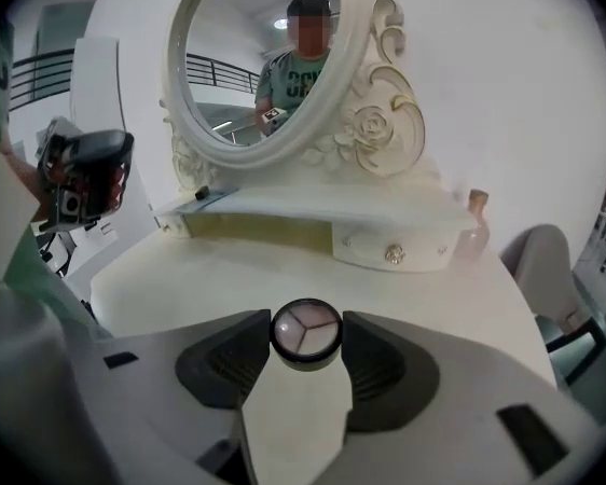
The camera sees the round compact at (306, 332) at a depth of 8.8 cm.
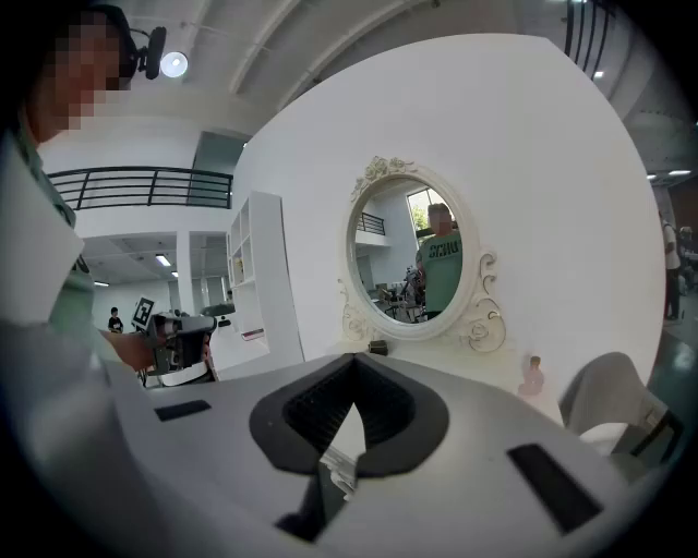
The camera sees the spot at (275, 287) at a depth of 110.1 cm.
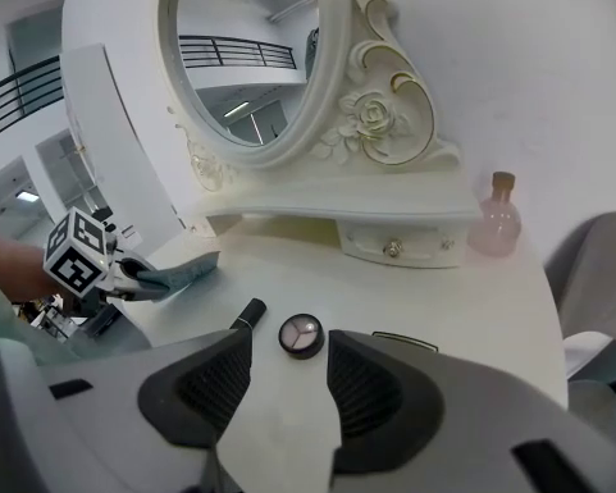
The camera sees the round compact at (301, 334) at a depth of 20.0 cm.
